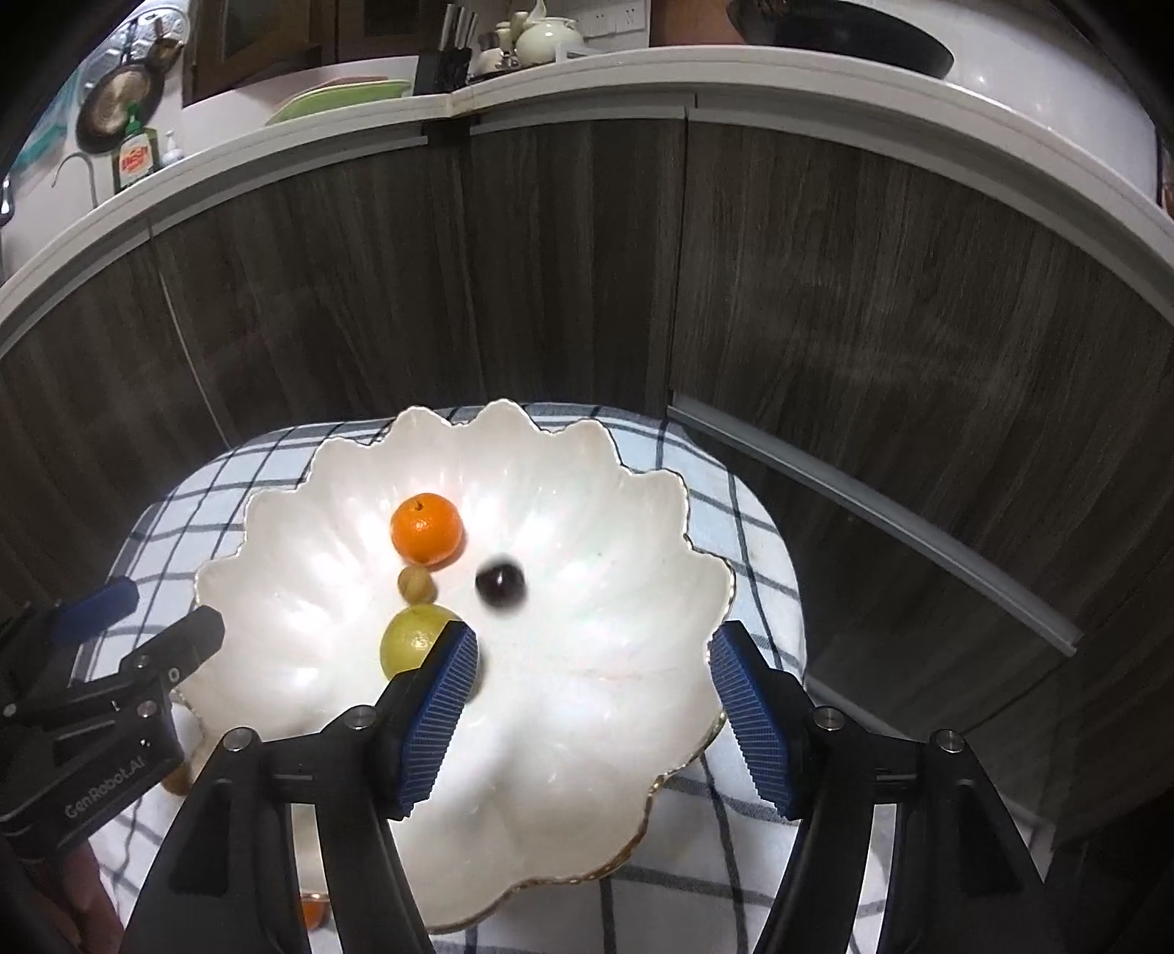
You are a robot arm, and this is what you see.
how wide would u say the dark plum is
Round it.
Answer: 1in
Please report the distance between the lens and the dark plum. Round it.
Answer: 10in, roughly.
